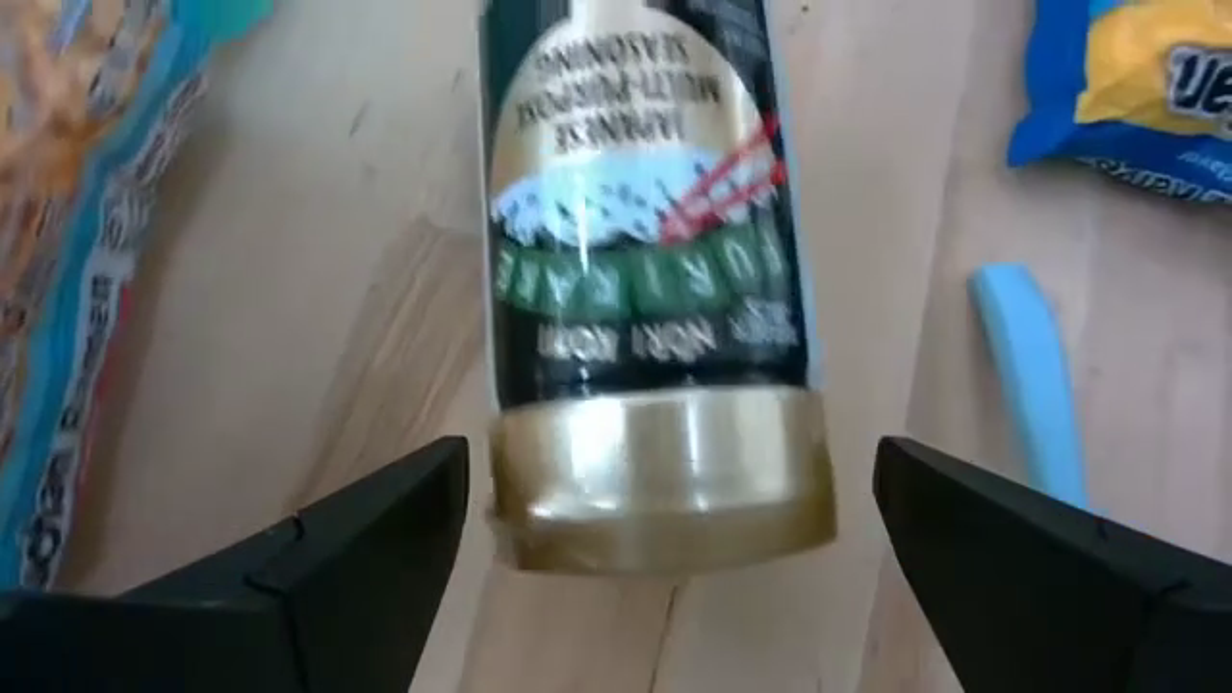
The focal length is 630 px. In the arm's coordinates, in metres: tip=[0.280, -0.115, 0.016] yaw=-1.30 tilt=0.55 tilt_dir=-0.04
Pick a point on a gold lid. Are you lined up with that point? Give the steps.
Gold lid: at (661, 478)
Going straight down, the gripper lands at: (679, 461)
Error right in the picture ~ -0.010 m
Error up in the picture ~ -0.002 m
Picture right, in the arm's axes = (cos(yaw), sin(yaw)) = (cos(-1.30), sin(-1.30)) = (0.267, -0.964)
Picture up, in the arm's axes = (-sin(yaw), cos(yaw)) = (0.964, 0.267)
Move = error right * picture right + error up * picture up = -0.010 * (0.267, -0.964) + (-0.002) * (0.964, 0.267) = (-0.005, 0.009) m
Target = tip + move = (0.280, -0.115) + (-0.005, 0.009) = (0.275, -0.106) m
Length of the move = sqrt((-0.005)**2 + 0.009**2) = 0.010 m
Lined up (within 0.02 m)? 0.010 < 0.02, so yes
